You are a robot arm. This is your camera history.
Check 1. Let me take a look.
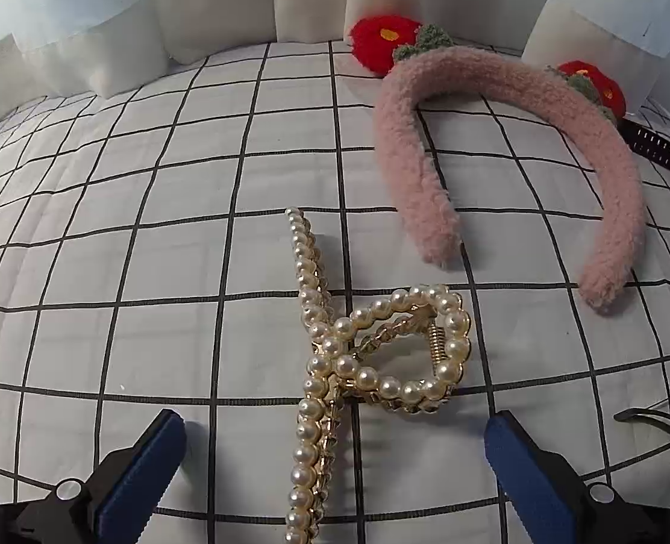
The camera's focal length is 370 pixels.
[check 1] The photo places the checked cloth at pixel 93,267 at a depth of 0.142 m.
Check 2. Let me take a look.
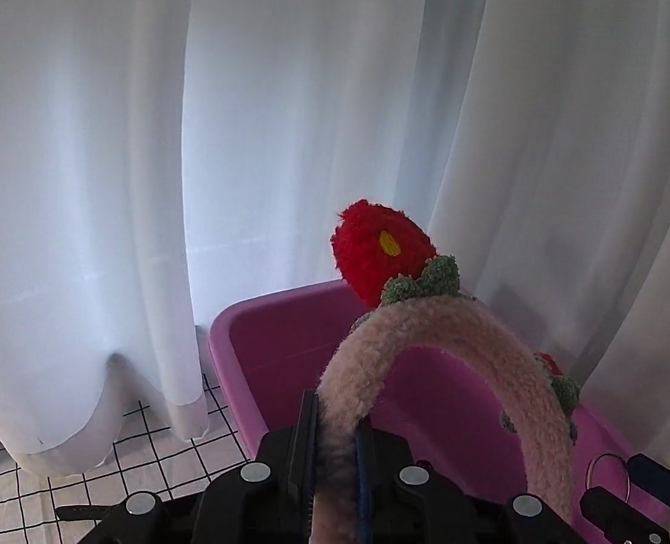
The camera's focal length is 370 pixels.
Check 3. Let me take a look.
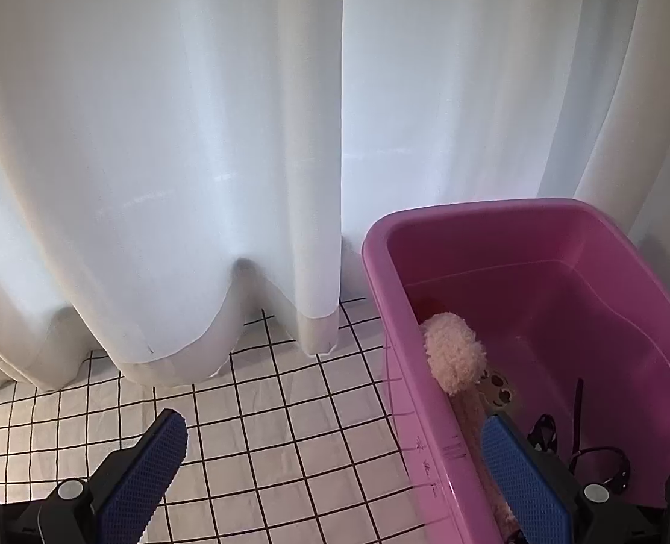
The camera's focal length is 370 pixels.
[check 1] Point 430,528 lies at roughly 0.091 m from the camera.
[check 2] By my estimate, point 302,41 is 0.260 m from the camera.
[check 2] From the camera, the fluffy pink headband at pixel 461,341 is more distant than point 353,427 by 0.033 m.
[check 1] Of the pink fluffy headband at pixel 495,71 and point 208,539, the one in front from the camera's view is point 208,539.
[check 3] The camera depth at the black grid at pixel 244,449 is 0.320 m.
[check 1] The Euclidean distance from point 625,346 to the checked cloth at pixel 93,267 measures 0.237 m.
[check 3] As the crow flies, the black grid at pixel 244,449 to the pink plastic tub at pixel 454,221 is 0.279 m.
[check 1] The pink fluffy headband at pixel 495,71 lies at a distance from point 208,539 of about 0.263 m.
